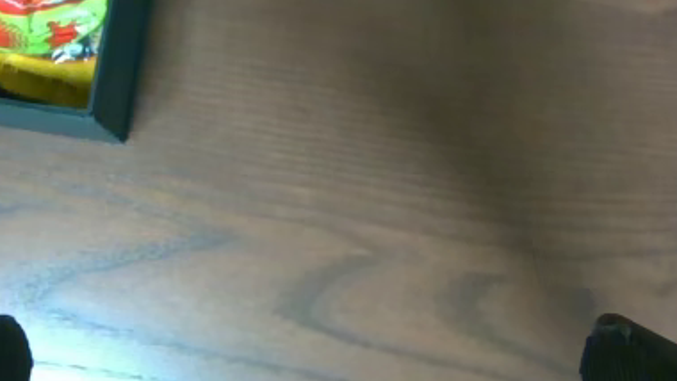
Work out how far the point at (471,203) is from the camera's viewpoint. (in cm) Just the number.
35.0

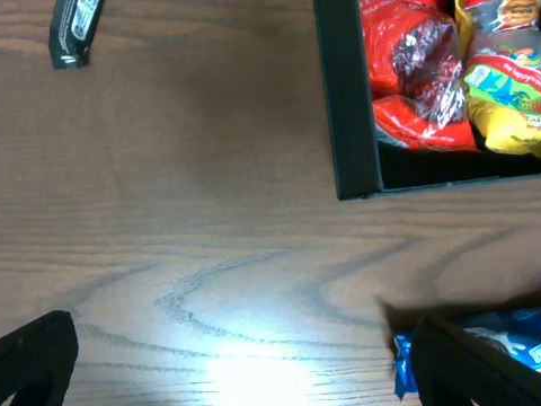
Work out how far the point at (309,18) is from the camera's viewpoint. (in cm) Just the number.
30.8

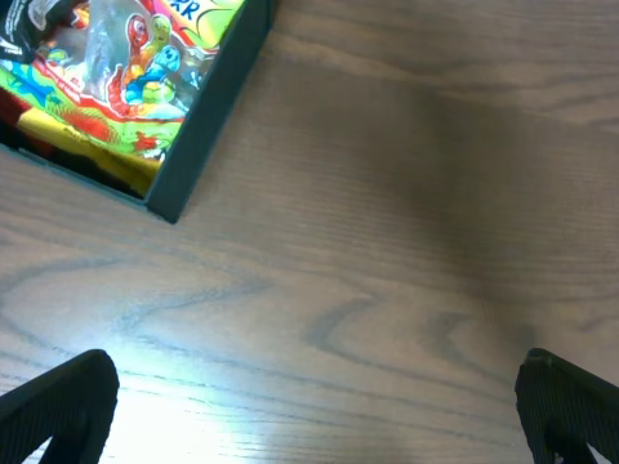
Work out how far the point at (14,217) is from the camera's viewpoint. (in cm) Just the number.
30.3

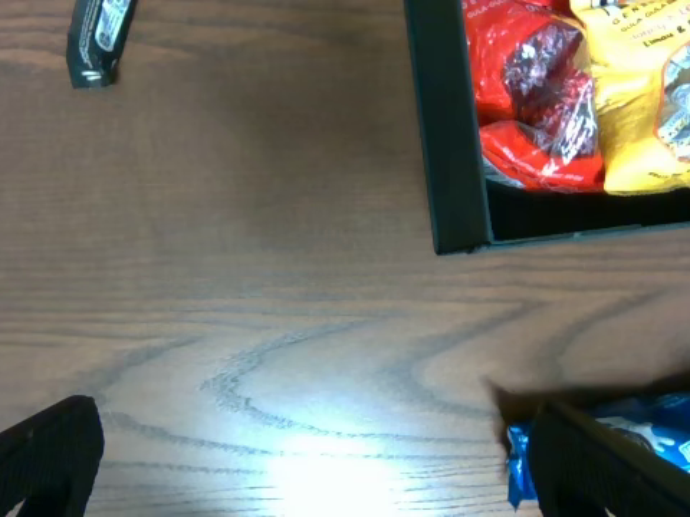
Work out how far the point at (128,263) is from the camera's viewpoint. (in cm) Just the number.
28.7

